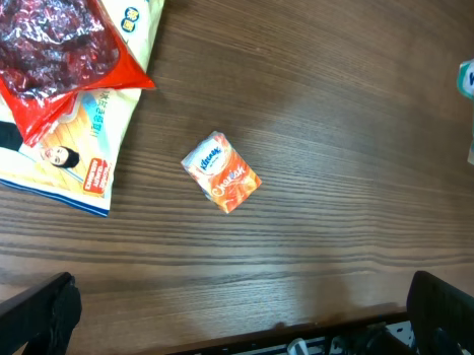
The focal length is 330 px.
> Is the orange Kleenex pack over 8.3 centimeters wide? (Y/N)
N
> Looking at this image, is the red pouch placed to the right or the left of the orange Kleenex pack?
left
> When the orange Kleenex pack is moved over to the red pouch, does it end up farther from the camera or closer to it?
closer
